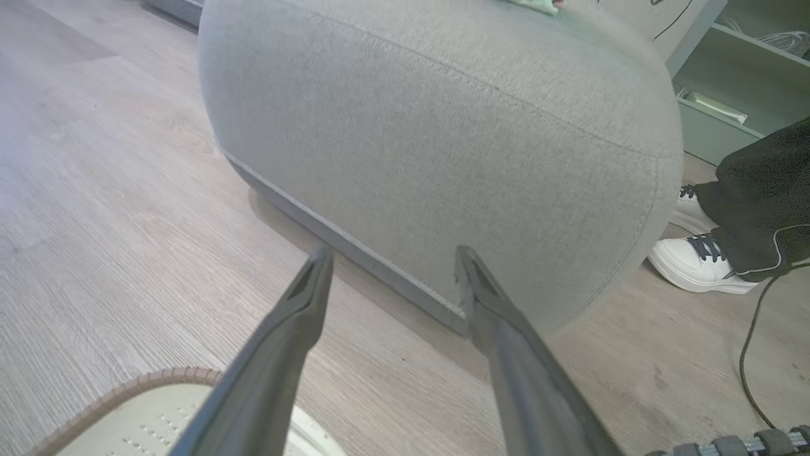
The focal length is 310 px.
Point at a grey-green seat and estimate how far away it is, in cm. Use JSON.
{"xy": [443, 126], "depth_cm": 24.9}
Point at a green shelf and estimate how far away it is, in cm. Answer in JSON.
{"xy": [727, 95], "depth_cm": 115.8}
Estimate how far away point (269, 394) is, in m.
0.06
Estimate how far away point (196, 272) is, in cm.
44.0
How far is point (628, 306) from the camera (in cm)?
56.4
